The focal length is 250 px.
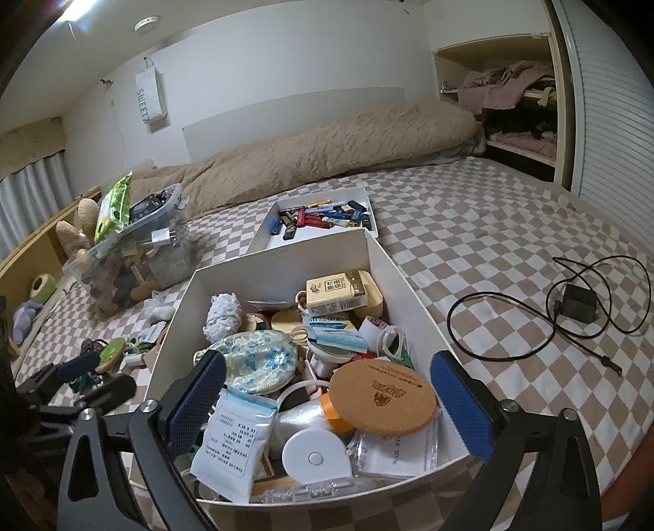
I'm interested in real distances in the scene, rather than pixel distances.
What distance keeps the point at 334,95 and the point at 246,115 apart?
440 millimetres

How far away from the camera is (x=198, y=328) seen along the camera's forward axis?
11.87 inches

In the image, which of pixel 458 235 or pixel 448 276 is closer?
pixel 448 276

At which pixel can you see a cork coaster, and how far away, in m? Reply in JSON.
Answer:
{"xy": [382, 394], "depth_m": 0.195}

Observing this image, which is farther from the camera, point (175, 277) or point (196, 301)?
point (175, 277)

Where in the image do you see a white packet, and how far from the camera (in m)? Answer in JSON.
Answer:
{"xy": [232, 440], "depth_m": 0.163}

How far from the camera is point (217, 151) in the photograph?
1.053 meters

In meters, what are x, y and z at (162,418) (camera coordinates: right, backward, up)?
(-0.054, -0.060, -0.044)

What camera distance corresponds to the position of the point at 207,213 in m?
0.910

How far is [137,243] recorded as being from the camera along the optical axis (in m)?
0.459

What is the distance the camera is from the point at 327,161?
86.6 centimetres

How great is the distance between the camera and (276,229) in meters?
0.643

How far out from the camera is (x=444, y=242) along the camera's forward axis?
1.560 ft

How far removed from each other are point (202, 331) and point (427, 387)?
0.934 feet

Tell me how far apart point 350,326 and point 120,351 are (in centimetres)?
42.3

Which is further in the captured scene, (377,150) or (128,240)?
(377,150)

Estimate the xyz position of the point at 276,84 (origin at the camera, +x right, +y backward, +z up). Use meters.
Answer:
(-0.255, -0.920, 0.946)

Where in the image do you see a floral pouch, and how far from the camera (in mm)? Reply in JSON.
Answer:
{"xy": [257, 360], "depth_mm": 230}

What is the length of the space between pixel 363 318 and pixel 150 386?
0.260 m

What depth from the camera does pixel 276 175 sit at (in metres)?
0.879
